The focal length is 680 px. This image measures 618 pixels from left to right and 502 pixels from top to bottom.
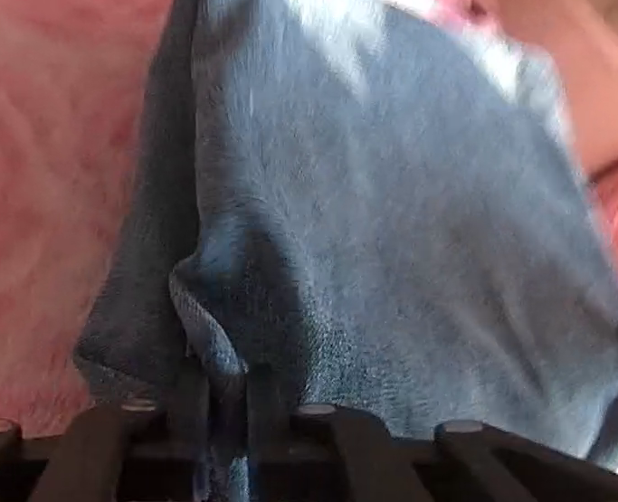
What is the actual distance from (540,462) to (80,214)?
0.194 meters

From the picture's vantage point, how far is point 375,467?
0.086m

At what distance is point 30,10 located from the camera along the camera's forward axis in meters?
0.266

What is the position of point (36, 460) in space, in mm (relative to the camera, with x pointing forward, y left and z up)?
(86, 37, -29)

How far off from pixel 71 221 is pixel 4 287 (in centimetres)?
3.8

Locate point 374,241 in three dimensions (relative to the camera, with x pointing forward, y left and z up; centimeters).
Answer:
(21.8, -2.1, 0.3)

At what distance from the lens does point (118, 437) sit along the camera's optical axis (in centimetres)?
9.2

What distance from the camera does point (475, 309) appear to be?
23.9 centimetres

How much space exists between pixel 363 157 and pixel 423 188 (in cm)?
3.1

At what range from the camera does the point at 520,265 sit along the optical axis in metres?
0.271

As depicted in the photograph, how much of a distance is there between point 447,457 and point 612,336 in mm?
243

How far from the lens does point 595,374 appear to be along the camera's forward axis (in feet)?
0.926

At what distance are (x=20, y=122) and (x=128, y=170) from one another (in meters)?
0.047

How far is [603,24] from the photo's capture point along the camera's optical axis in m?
0.694

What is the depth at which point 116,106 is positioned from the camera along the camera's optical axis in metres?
0.270

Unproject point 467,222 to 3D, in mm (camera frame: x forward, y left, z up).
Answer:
(259, -61, 11)

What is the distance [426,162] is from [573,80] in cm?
58.7

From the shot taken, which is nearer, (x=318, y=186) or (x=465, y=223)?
(x=318, y=186)

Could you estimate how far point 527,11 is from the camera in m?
0.733
